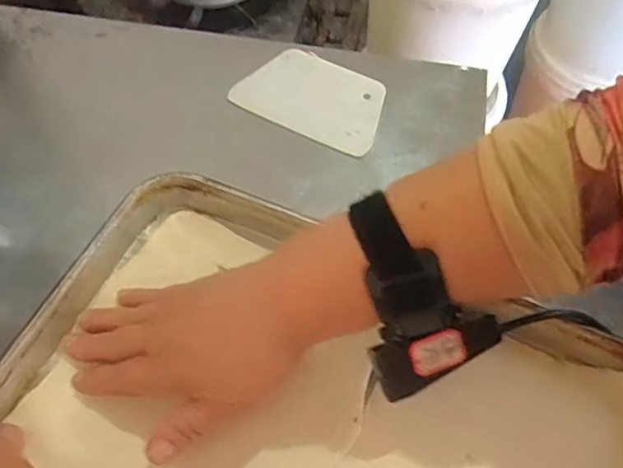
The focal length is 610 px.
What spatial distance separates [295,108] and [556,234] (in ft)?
1.228

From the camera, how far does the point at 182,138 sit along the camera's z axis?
583mm

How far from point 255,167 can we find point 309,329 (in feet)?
0.939

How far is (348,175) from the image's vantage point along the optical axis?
1.835 feet

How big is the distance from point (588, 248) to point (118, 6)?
4.042 feet

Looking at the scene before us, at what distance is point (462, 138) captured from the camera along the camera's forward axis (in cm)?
58.7

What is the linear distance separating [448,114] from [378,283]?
1.131 ft

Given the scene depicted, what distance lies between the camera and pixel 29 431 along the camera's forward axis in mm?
368

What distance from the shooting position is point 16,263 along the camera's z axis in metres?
0.520

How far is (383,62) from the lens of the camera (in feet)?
2.056

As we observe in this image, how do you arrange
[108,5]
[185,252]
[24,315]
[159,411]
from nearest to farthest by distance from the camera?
[159,411] < [185,252] < [24,315] < [108,5]

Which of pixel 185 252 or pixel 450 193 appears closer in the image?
pixel 450 193

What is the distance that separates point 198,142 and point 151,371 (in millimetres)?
290

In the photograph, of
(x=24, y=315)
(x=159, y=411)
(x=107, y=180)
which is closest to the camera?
(x=159, y=411)

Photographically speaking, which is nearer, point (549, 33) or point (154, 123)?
point (154, 123)

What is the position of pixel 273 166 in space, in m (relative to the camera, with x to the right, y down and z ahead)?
(-0.035, -0.062, 0.572)

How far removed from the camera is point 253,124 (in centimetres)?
59.2

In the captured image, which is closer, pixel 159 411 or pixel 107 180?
pixel 159 411

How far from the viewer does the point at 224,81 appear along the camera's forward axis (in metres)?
0.615

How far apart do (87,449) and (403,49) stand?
0.834 m

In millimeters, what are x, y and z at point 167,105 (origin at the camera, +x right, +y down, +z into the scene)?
(-139, -123, 597)

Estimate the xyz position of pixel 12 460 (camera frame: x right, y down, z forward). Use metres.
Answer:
(-0.147, 0.111, 0.308)

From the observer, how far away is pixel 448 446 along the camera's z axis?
358 millimetres
